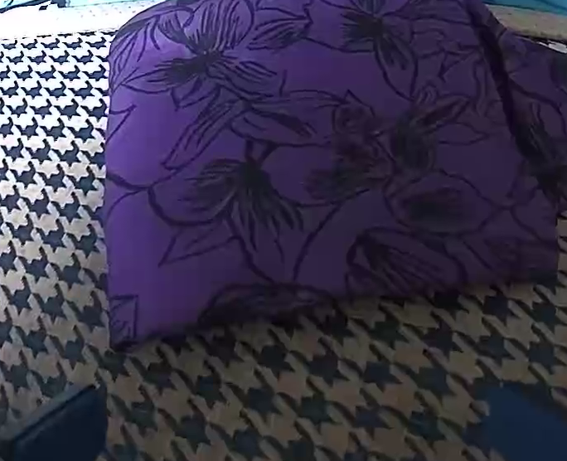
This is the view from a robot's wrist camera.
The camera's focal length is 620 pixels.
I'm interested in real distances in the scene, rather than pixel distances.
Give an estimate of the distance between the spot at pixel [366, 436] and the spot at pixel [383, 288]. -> Estimated: 66 millimeters.
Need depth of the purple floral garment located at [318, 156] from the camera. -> Maybe 306 millimeters.
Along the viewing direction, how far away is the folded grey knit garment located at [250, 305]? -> I'd need a view that shows the folded grey knit garment, and this one doesn't.
